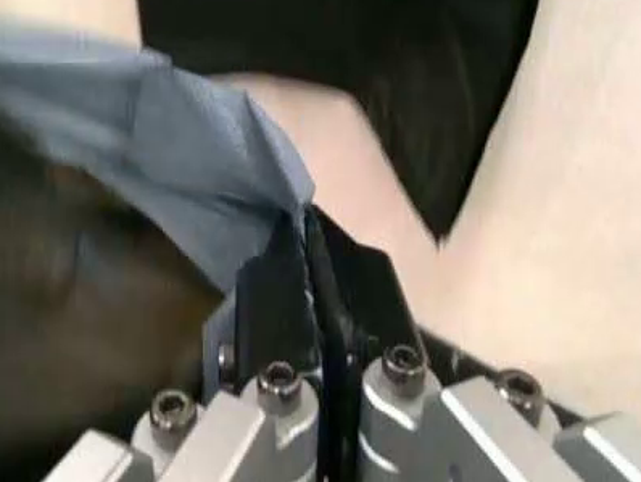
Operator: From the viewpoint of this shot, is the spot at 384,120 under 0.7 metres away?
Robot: yep
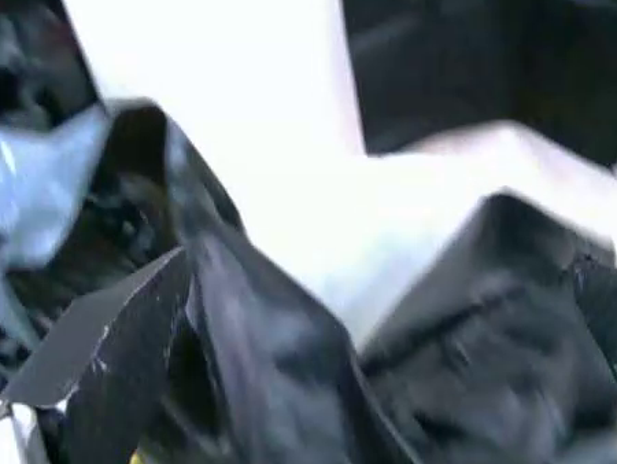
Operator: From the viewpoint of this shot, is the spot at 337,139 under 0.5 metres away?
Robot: nope
